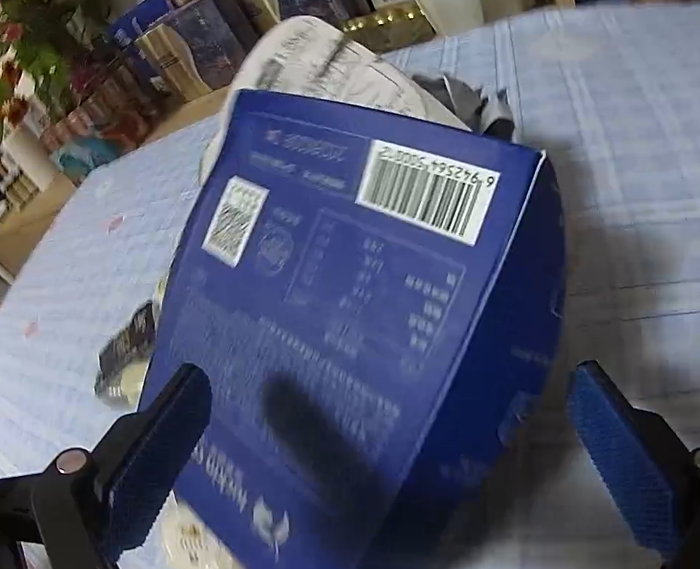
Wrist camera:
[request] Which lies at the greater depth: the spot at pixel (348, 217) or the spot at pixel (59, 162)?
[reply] Comparing the spot at pixel (59, 162) and the spot at pixel (348, 217), the more distant object is the spot at pixel (59, 162).
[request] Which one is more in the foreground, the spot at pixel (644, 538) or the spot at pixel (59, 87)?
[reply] Comparing the spot at pixel (644, 538) with the spot at pixel (59, 87), the nearer to the camera is the spot at pixel (644, 538).
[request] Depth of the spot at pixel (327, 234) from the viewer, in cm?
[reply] The spot at pixel (327, 234) sits 12.6 cm from the camera.
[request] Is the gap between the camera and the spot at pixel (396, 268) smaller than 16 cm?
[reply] Yes.
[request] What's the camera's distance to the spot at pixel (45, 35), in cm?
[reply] The spot at pixel (45, 35) appears at a camera distance of 72.8 cm.
